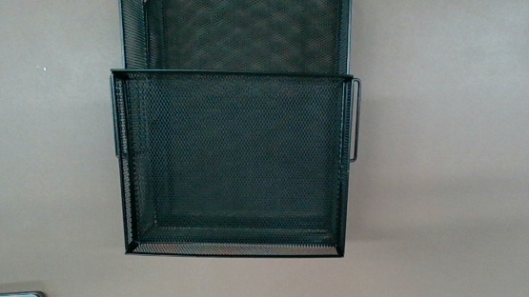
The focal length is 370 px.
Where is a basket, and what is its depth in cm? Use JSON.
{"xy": [241, 37], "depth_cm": 50.5}
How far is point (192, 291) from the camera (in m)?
0.58
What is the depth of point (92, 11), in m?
0.49
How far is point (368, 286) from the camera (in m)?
0.59
